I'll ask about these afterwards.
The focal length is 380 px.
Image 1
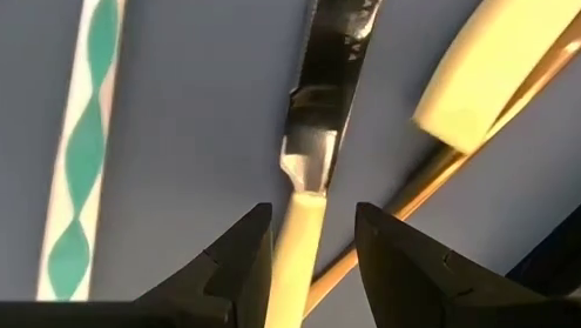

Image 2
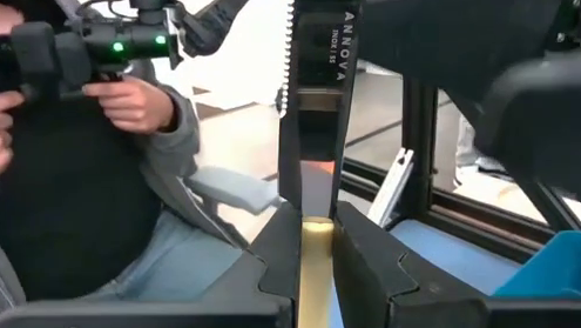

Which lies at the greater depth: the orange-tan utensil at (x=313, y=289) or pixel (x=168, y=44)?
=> pixel (x=168, y=44)
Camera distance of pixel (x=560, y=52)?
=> 11.7 centimetres
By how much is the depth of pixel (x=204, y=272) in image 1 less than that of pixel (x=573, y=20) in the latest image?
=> 4.9 centimetres
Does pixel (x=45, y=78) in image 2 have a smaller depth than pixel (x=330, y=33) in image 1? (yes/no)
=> no
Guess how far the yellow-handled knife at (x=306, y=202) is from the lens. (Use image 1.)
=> 10.7 centimetres
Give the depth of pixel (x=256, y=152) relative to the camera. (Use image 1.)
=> 10.4 centimetres
